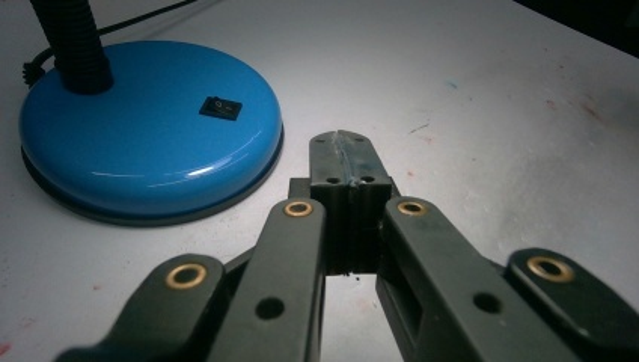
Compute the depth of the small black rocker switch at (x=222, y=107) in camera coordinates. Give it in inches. 7.6 inches
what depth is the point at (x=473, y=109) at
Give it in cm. 29.1 centimetres
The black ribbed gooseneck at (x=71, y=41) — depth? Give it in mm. 159 millimetres
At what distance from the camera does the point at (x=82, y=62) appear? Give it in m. 0.167 metres
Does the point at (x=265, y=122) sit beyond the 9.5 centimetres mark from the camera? yes
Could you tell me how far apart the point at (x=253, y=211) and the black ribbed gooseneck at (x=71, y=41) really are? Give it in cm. 12.3 centimetres
